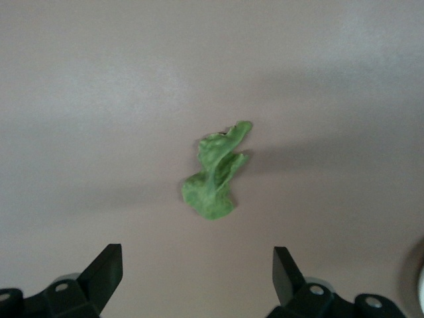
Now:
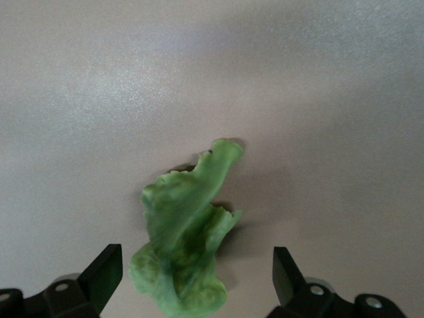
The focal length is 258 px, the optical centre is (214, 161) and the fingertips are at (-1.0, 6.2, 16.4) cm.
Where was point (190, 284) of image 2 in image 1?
[220, 188]
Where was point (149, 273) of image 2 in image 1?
[199, 183]
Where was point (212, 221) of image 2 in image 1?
[234, 158]
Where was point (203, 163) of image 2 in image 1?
[231, 131]
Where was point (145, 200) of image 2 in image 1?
[201, 145]
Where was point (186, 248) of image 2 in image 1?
[220, 171]
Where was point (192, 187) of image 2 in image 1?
[226, 140]
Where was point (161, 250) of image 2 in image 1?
[209, 169]
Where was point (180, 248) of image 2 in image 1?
[216, 170]
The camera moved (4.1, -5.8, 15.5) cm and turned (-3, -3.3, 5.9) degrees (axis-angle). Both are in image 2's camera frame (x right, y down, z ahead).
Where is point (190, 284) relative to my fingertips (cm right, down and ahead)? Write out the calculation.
In image 1: (220, 188)
Lens distortion: small
Without the rotation = (220, 188) rotated by (3, 3.3, -5.9) degrees = (237, 173)
Shift in y = 173 - 284 = -111 px
Pixels from centre = 173 - 161 = 12 px
Depth = (focal length * move down - pixels from centre * move ahead) / shift = (258 * (-5.8) - 12 * 15.5) / (-111) = (-1496.4 - 186) / (-111) = -1682.4 / (-111) = 15.2 cm
Right of the camera = (x - centre x) * depth / focal length = (190 - 214) * 15.2 / 258 = -1.4 cm
Down from the camera = (y - centre y) * depth / focal length = (284 - 161) * 15.2 / 258 = 7.2 cm
From the fingertips = (right, down, depth) - fingertips = (-1.4, 7.2, 15.2) - (-1.0, 6.2, 16.4) = (-0.4, 1.0, -1.2) cm
Would the fingertips close on that exact spot? yes
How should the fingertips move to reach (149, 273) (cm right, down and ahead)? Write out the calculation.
In image 1: (199, 183)
Lens distortion: small
Without the rotation = (199, 183) rotated by (3, 3.3, -5.9) degrees = (216, 170)
Shift in y = 170 - 273 = -103 px
Pixels from centre = 170 - 161 = 9 px
Depth = (focal length * move down - pixels from centre * move ahead) / shift = (258 * (-5.8) - 9 * 15.5) / (-103) = (-1496.4 - 139.5) / (-103) = -1635.9 / (-103) = 15.9 cm
Right of the camera = (x - centre x) * depth / focal length = (149 - 214) * 15.9 / 258 = -4.0 cm
Down from the camera = (y - centre y) * depth / focal length = (273 - 161) * 15.9 / 258 = 6.9 cm
From the fingertips = (right, down, depth) - fingertips = (-4.0, 6.9, 15.9) - (-1.0, 6.2, 16.4) = (-3.0, 0.7, -0.5) cm
Would the fingertips close on that exact spot? maybe
